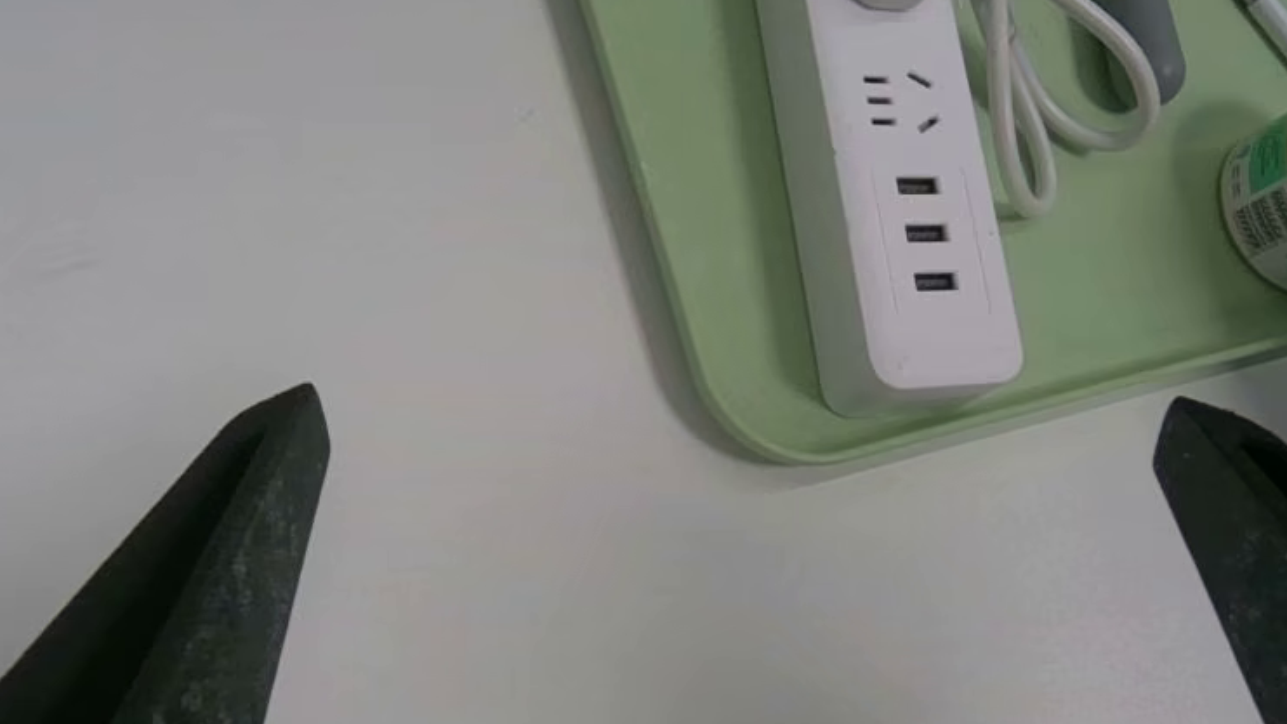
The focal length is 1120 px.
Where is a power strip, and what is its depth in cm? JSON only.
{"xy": [897, 230], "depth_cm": 30.3}
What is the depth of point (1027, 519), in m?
0.334
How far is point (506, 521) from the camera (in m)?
0.288
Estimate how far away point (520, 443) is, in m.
0.294
